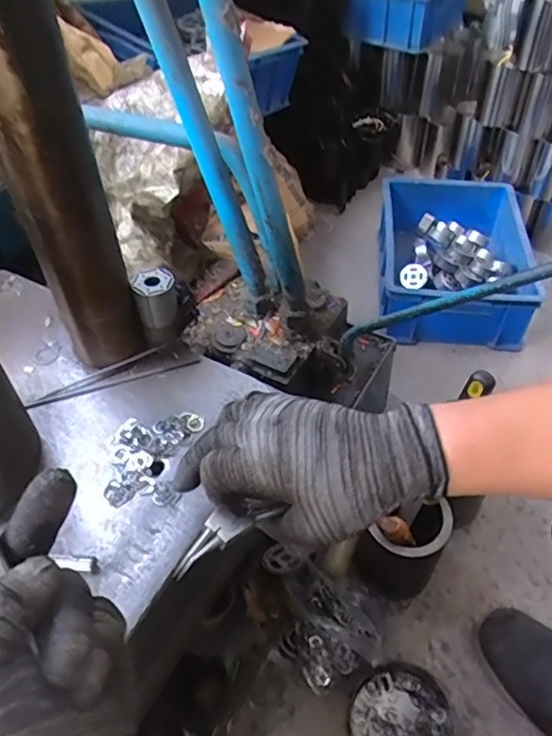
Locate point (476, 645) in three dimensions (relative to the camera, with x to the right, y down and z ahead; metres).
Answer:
(0.269, 0.371, 0.785)

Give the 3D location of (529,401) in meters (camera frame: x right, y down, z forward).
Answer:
(0.164, 0.022, 0.370)

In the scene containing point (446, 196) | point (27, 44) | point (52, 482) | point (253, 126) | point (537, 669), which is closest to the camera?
point (52, 482)

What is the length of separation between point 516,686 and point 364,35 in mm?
1441

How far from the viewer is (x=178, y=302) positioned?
540 millimetres

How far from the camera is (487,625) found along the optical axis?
0.766 m

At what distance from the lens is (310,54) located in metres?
1.339

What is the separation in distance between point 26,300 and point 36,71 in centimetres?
30.5

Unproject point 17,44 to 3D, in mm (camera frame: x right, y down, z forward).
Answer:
(-155, -194, 347)

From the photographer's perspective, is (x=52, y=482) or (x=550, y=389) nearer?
(x=52, y=482)

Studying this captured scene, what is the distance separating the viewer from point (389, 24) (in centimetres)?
139.2

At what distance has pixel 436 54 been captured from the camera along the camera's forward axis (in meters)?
1.420

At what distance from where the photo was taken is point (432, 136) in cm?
154.8

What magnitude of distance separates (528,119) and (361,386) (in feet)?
2.761

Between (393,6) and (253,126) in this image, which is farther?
(393,6)

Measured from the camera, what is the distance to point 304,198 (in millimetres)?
1414

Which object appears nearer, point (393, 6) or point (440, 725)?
point (440, 725)

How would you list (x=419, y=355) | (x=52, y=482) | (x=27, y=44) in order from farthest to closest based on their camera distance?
(x=419, y=355), (x=27, y=44), (x=52, y=482)

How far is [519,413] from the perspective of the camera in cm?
36.6

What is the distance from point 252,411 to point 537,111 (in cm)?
113.4

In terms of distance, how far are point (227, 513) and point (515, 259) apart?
982mm

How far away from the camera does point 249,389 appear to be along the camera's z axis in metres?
0.531

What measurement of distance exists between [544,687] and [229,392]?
538mm
